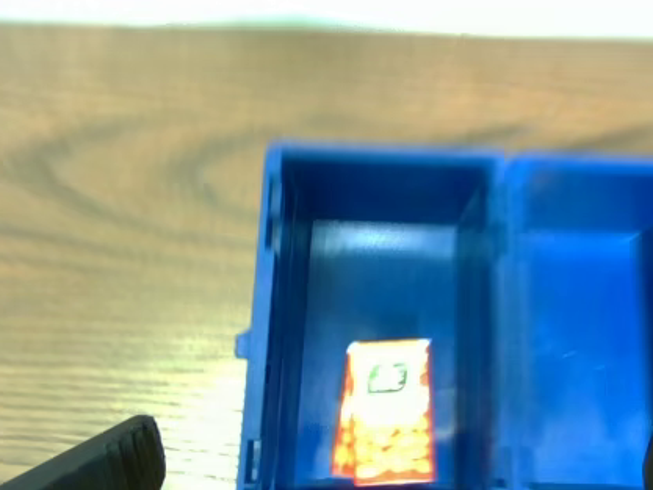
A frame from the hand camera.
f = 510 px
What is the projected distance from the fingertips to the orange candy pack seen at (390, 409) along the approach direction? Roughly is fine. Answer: About 9 centimeters along the axis.
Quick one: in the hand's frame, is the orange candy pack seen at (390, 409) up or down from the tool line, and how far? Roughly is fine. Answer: It's 8 centimeters down.
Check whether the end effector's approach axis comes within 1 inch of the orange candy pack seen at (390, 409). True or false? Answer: False
